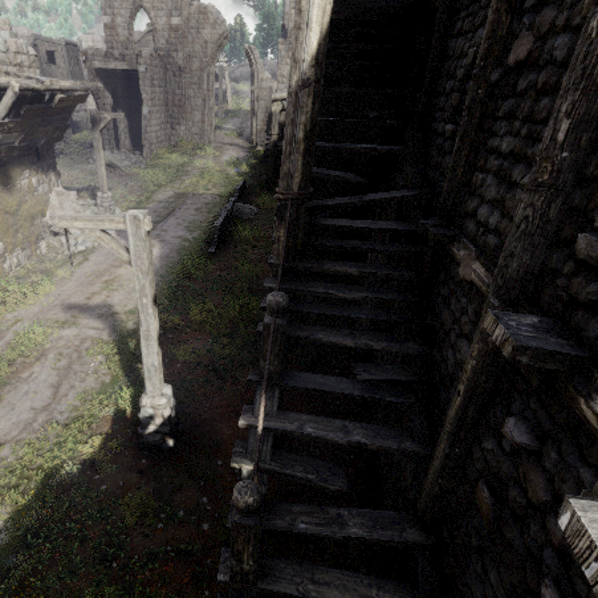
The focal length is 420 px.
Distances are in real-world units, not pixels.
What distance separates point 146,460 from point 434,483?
19.2 feet

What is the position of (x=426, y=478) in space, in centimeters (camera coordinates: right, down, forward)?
(135, 196, 470)

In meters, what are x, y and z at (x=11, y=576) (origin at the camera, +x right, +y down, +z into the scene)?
(-4.43, 4.25, 5.85)

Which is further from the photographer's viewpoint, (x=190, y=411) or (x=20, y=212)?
(x=20, y=212)

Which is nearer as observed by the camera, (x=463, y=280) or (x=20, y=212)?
(x=463, y=280)

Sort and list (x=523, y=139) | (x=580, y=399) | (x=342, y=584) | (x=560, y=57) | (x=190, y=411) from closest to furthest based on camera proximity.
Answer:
(x=580, y=399) < (x=560, y=57) < (x=523, y=139) < (x=342, y=584) < (x=190, y=411)

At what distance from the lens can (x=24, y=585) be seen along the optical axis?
18.9ft

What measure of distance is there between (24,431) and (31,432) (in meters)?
0.27

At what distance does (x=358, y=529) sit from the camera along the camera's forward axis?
475cm

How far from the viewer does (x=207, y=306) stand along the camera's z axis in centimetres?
1323

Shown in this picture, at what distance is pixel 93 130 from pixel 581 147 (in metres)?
20.0

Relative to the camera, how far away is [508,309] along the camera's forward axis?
356cm

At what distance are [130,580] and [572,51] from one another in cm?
806

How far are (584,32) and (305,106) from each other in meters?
3.02

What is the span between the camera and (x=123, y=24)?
31.3m

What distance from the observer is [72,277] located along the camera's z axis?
1448cm

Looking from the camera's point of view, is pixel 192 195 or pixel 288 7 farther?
pixel 288 7

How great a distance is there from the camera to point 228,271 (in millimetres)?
15933

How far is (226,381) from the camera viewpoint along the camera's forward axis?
1034cm

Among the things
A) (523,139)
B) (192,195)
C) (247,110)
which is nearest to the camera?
(523,139)

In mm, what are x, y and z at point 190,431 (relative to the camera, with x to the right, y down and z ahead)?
(-2403, 2893, 8873)

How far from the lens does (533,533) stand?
116 inches

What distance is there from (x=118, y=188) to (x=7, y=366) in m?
16.8
